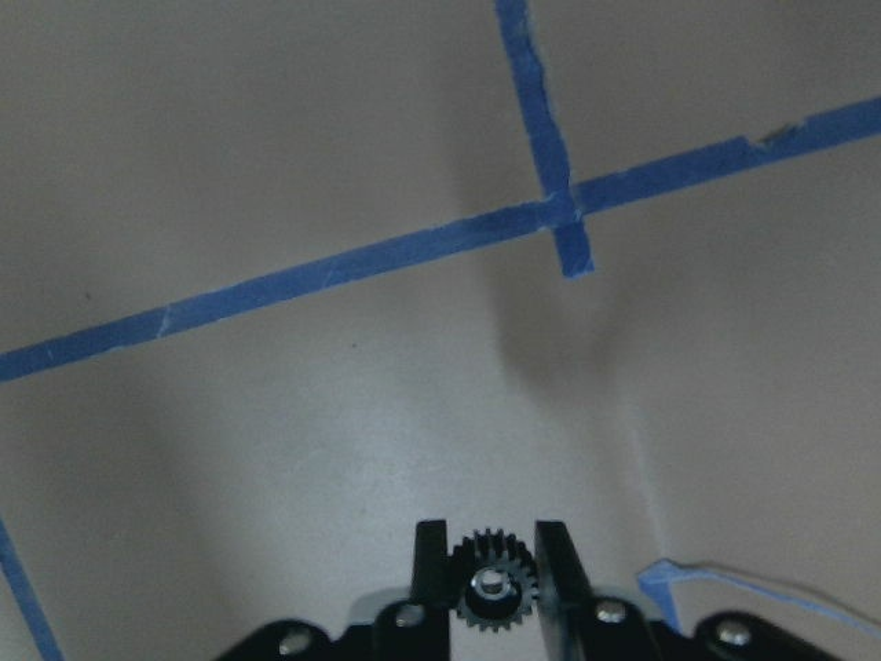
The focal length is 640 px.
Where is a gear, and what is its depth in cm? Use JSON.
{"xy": [493, 565], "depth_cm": 14.7}
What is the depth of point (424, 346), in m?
0.210
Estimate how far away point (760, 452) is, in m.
0.202
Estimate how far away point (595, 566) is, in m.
0.218
